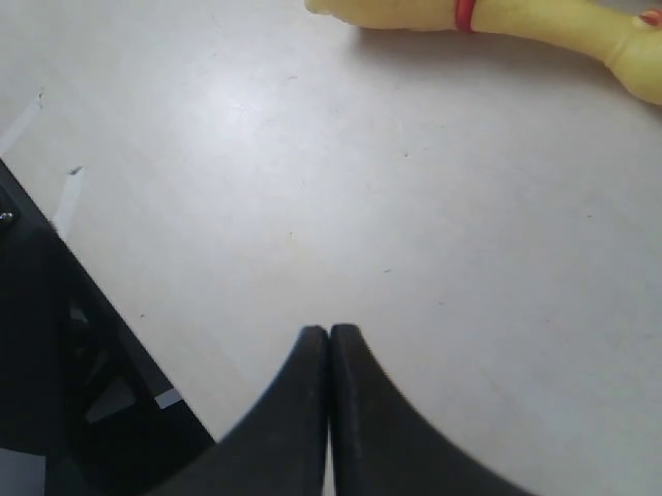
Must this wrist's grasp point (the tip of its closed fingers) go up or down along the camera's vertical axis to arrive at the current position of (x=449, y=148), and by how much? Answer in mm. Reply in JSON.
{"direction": "up", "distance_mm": 86}

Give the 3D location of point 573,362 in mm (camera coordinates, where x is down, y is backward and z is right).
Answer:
(76, -288, 137)

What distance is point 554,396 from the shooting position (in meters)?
0.287

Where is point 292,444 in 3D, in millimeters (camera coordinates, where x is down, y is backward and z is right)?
(30, -70, -5)

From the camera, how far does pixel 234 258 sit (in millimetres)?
383

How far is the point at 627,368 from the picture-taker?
10.98 inches

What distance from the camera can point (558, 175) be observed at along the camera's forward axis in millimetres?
319

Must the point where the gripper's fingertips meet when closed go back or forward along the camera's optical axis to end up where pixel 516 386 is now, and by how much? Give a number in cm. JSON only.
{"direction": "forward", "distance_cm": 17.4}

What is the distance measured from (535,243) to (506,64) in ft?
0.417

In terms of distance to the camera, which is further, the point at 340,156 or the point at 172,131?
the point at 172,131

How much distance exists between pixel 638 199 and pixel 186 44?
0.379 m

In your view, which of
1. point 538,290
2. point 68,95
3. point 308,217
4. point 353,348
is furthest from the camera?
point 68,95

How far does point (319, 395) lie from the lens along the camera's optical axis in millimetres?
87

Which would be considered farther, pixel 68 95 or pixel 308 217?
pixel 68 95

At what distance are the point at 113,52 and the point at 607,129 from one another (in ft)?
1.413

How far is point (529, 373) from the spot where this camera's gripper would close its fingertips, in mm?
215

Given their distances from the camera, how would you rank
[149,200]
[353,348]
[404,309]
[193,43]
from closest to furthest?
[353,348] → [404,309] → [149,200] → [193,43]

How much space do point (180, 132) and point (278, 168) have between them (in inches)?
4.11

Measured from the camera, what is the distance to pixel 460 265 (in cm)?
32.4

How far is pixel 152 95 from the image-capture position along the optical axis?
459 millimetres

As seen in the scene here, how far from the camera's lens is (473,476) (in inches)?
2.41

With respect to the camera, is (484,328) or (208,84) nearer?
(484,328)

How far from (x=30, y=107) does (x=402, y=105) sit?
38.0 cm

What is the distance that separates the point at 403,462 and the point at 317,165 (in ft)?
1.068

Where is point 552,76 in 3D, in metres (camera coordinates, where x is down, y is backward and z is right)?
(-0.098, -0.337, 0.147)

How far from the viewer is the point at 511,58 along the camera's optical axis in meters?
0.351

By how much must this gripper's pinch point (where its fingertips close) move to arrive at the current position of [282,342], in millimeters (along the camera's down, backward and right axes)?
(48, -231, -31)
